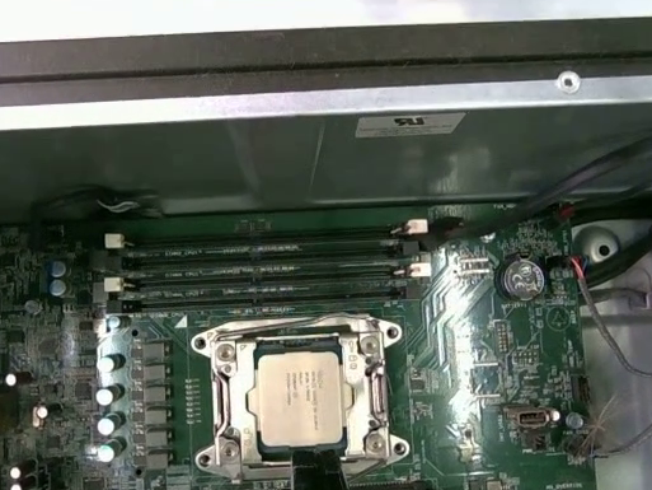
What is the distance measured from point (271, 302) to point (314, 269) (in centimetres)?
2.7

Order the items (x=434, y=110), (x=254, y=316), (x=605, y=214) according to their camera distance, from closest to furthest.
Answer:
(x=434, y=110), (x=254, y=316), (x=605, y=214)

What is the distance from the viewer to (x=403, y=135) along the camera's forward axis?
156mm

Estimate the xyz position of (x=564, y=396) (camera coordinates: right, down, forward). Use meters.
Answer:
(0.118, 0.075, 0.251)

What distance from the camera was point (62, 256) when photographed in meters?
0.240

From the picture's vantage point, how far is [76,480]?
227mm

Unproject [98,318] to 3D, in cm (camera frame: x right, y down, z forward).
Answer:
(-11.1, 3.6, 23.7)

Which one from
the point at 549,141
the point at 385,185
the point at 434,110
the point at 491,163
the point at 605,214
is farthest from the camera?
the point at 605,214

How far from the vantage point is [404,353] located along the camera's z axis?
0.247 meters

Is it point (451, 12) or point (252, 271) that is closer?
point (252, 271)

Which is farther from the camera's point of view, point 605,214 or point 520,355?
point 605,214

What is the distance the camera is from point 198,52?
0.338 feet

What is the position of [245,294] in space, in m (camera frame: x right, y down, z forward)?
(-0.039, 0.024, 0.244)

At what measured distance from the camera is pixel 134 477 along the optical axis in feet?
0.751

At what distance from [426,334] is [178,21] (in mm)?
212

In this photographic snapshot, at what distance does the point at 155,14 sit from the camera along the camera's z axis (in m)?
0.273

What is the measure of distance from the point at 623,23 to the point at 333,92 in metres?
0.063

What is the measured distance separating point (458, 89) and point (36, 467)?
0.240m

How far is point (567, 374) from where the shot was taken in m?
0.252

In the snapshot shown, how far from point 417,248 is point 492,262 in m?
0.046

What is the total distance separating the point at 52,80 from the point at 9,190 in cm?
10.8

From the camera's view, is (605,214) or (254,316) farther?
(605,214)

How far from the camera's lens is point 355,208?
25.3cm
